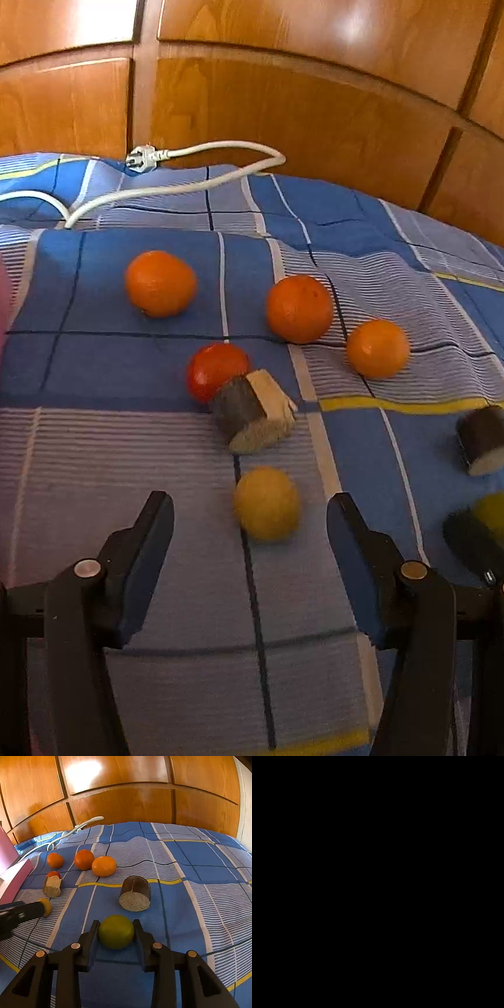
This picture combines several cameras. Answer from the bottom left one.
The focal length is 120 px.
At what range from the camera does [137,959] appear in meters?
0.091

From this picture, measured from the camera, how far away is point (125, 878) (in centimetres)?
18.3

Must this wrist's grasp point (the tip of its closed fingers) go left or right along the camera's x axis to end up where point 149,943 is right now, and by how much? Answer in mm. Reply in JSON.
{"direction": "right", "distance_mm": 29}

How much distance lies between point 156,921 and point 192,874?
110 mm

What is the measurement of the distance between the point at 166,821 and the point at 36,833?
57.1 cm

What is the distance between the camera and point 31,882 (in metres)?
0.211

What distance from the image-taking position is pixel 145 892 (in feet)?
0.401

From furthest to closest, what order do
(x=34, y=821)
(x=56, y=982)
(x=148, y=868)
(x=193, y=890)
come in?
(x=34, y=821), (x=148, y=868), (x=193, y=890), (x=56, y=982)

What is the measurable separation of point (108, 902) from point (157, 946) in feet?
0.298

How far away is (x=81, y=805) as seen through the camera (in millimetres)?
362

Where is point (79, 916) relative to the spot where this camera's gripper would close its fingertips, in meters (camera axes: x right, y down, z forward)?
(-0.047, -0.005, 0.010)

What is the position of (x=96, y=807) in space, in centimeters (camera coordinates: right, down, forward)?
(-10.1, -28.0, 37.1)

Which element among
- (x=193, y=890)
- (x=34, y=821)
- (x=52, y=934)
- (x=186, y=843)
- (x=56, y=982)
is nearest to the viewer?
(x=56, y=982)

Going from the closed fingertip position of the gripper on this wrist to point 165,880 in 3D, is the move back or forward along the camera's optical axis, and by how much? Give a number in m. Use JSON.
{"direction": "forward", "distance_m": 0.044}

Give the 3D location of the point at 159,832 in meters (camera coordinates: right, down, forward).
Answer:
(0.099, -0.146, 0.320)

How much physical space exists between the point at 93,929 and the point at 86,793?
17.92 inches

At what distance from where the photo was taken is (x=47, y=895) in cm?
16.0

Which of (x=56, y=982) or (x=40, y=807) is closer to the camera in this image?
(x=56, y=982)

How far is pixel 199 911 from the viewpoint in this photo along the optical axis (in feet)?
0.398

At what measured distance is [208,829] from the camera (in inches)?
15.35

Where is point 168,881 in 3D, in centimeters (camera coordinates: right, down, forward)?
(6.2, -0.2, 16.8)

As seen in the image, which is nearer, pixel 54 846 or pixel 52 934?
pixel 52 934

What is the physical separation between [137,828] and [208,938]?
0.337m

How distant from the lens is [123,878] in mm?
182

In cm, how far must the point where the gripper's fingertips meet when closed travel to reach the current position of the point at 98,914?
2.6

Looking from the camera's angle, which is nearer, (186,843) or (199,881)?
(199,881)

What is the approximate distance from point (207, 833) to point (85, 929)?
0.461 m
